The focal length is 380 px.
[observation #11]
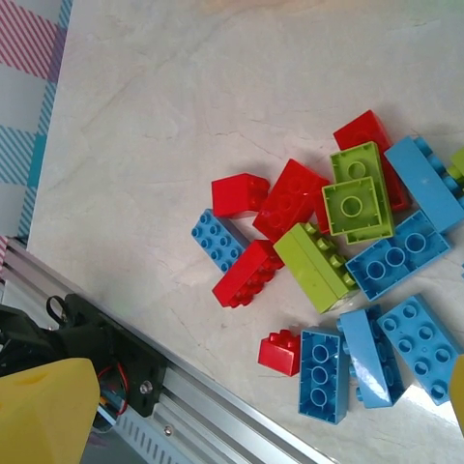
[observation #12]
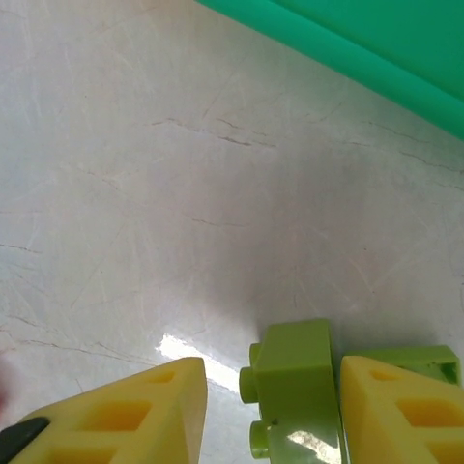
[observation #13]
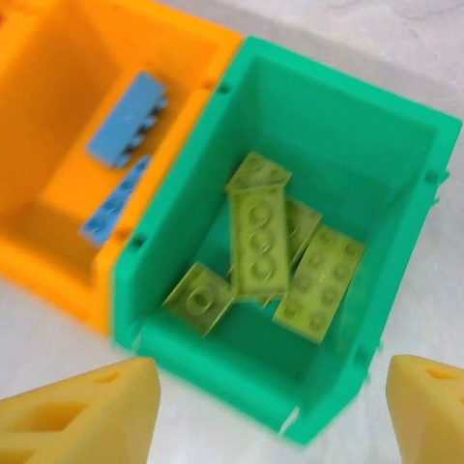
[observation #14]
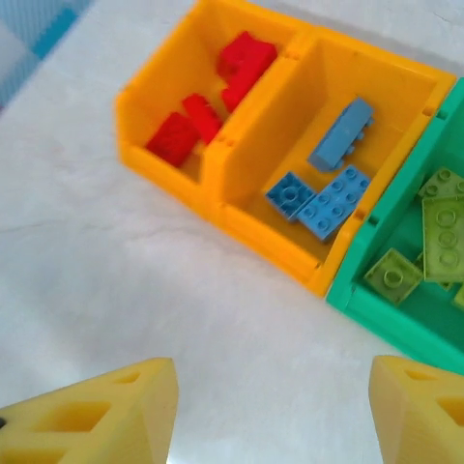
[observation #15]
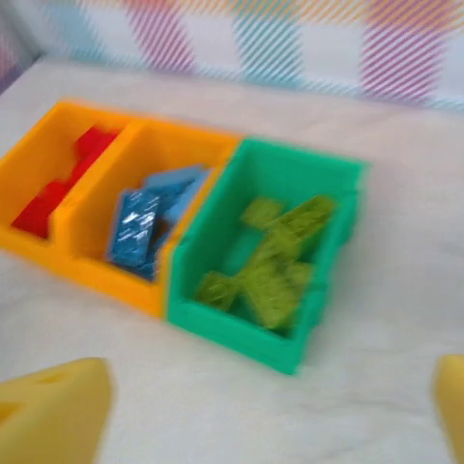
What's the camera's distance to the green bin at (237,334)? 29.9 cm
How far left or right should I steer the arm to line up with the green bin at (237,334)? 2.5 cm to the left
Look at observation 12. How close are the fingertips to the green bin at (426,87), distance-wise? 7.4 cm
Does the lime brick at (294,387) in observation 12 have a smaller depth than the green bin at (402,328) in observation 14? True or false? true
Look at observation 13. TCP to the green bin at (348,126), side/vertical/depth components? 4.4 cm to the right, 3.2 cm up, 15.2 cm forward
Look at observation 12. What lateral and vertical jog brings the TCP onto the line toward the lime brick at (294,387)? 0.6 cm to the right, 0.4 cm down
